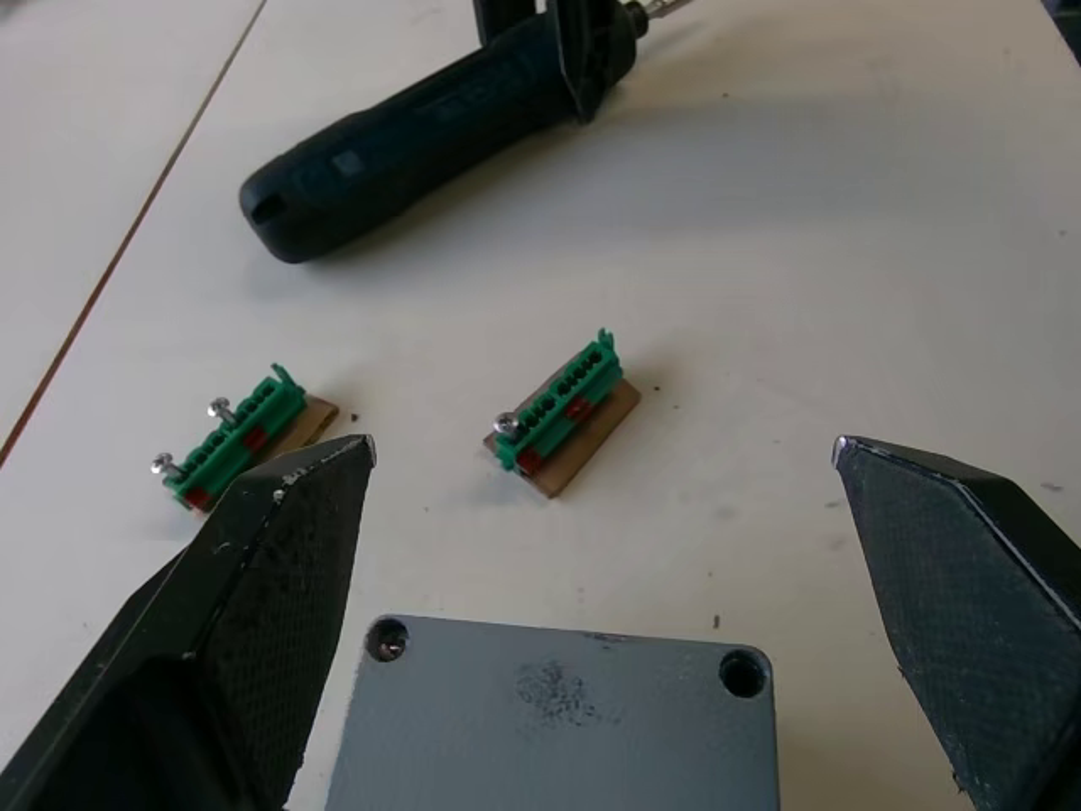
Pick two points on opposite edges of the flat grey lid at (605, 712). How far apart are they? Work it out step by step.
Actual size ≈ 7.1 cm
Opposite edges: (347, 712), (774, 712)
Size in pixels = 774 - 347 = 427 px
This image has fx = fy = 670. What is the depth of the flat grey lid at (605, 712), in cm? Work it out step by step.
Depth = focal length · actual size / size in pixels = 670 · 7.1 / 427 = 11.1 cm
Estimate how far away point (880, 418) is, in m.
0.191
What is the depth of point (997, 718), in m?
0.066
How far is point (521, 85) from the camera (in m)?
0.247
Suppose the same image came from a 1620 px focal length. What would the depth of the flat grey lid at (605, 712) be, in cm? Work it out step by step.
Depth = focal length · actual size / size in pixels = 1620 · 7.1 / 427 = 26.9 cm
